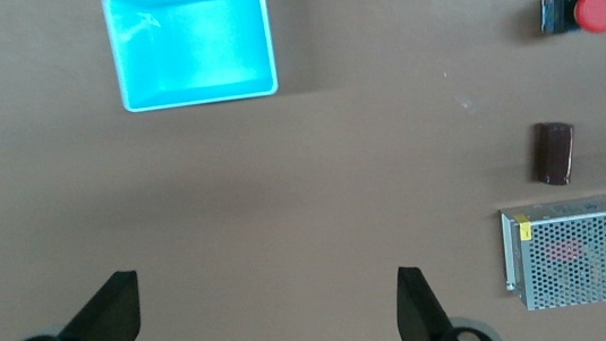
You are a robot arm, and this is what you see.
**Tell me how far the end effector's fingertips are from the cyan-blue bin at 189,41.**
around 34.6 cm

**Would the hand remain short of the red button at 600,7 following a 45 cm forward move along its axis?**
no

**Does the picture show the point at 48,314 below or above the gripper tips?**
below

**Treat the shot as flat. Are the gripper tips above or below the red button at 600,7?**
below

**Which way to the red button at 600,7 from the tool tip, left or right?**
right

